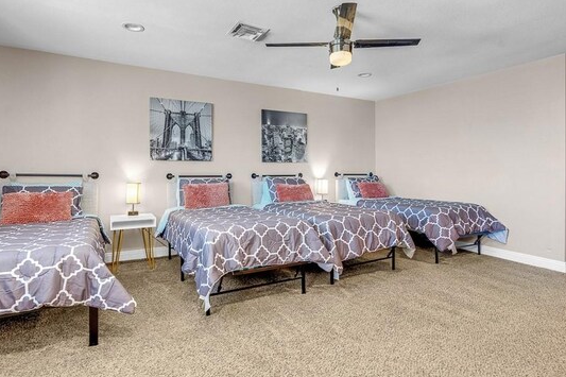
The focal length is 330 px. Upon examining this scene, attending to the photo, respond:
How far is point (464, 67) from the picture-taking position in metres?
4.41

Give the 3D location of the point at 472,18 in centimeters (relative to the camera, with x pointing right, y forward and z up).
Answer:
(174, 299, 157)

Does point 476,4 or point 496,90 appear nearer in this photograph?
point 476,4

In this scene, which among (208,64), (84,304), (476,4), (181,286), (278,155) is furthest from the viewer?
(278,155)

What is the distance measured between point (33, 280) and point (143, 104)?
2990mm

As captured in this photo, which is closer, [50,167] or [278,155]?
[50,167]

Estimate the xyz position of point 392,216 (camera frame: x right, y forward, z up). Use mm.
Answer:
(1277, 3840, -321)

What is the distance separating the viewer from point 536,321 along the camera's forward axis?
257 centimetres

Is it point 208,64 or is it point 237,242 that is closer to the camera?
point 237,242

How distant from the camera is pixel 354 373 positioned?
192 centimetres

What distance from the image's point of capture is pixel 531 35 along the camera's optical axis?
132 inches

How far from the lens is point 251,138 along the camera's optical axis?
5227 millimetres

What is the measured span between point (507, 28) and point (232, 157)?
3696 millimetres

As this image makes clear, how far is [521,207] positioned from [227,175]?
4058 millimetres

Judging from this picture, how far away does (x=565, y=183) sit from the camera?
3.91 m

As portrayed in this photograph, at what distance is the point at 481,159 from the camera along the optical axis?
479cm

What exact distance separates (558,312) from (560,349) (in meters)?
0.75

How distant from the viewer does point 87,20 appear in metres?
3.06

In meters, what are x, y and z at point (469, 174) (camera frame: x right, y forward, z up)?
(2.82, 4.94, 0.21)

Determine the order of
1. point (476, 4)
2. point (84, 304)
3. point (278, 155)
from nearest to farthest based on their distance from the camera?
point (84, 304)
point (476, 4)
point (278, 155)

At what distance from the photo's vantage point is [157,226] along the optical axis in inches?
177

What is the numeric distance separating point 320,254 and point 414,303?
3.05ft

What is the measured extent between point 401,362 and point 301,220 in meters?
1.55
